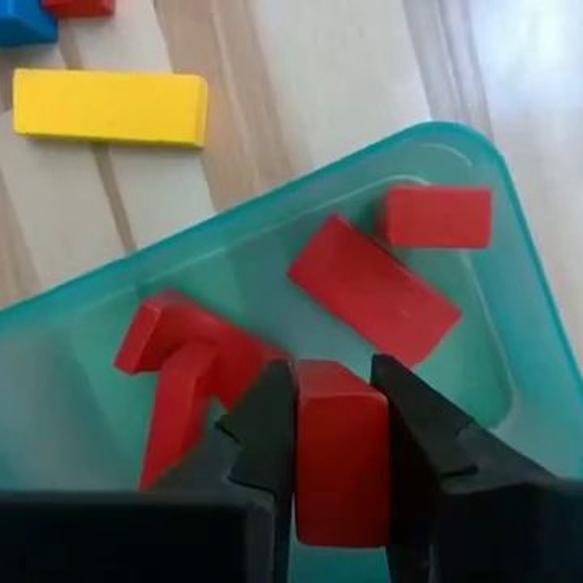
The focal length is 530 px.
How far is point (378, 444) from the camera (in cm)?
7.9
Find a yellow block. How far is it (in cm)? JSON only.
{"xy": [106, 106], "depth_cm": 19.8}
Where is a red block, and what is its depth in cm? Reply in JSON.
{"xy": [347, 272], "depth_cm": 19.0}
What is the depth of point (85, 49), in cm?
21.1
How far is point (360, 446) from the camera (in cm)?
7.8
